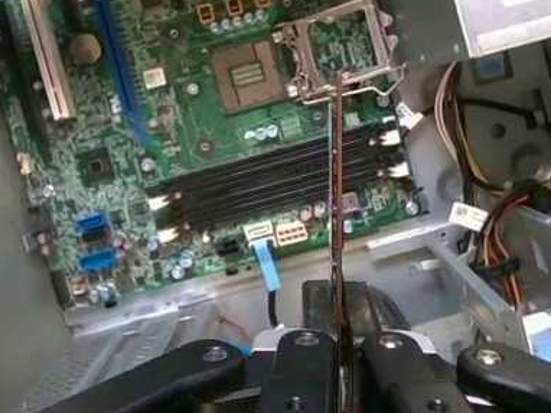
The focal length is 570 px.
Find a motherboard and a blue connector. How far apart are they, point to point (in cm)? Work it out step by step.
Motherboard: at (166, 52), depth ~ 36.4 cm
Blue connector: at (101, 260), depth ~ 36.5 cm
Difference across the image ~ 14.0 cm
Depth difference = 36.5 - 36.4 = 0.1 cm
Distance = sqrt(difference across the image**2 + depth difference**2) = sqrt(14.0**2 + 0.1**2) = 14.0 cm
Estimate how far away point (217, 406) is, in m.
0.10
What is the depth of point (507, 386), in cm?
9.6
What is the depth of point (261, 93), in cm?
36.3
